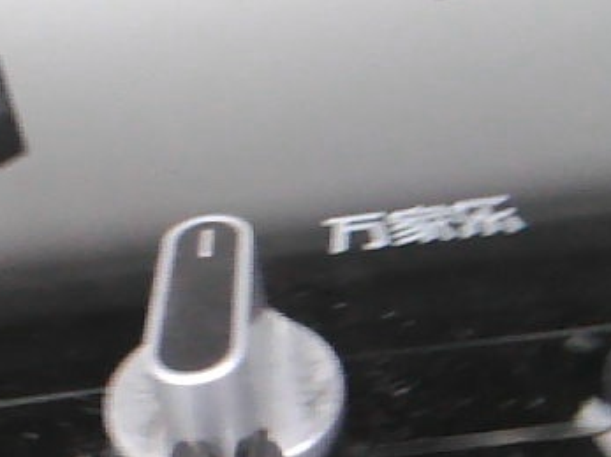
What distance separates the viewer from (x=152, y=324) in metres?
0.138

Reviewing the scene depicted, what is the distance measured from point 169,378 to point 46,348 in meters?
0.086

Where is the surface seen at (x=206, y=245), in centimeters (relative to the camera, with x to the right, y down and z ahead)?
(-1.8, 0.3, 15.5)

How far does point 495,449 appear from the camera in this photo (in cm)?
16.4

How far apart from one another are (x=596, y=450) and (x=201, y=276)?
7.9 centimetres

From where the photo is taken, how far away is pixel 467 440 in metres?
0.167

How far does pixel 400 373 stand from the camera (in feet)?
0.602

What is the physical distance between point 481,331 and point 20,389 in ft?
0.338

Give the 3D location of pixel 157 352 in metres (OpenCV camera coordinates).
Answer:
(-0.023, 0.019, 0.131)

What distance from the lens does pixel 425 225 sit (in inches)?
9.05

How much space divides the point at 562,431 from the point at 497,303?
40 millimetres

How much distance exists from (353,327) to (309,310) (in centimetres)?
1.2

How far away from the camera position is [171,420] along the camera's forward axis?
0.130 m

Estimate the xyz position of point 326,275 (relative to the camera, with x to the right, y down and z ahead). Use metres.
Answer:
(0.005, 0.012, 0.215)

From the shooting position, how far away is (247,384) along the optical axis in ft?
0.436

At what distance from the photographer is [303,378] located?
0.521 ft

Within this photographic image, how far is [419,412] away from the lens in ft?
0.569
